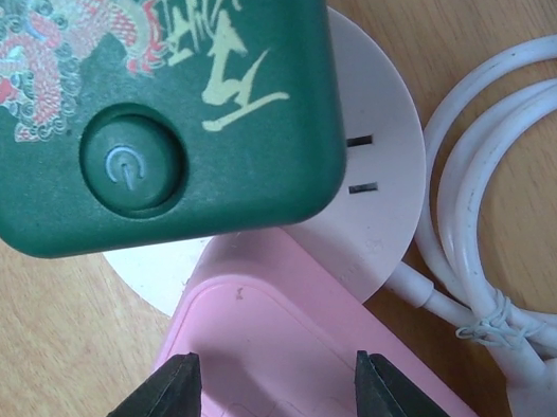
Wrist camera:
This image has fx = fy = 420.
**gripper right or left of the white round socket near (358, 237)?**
Left.

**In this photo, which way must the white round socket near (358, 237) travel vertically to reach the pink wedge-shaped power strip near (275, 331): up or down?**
Down.

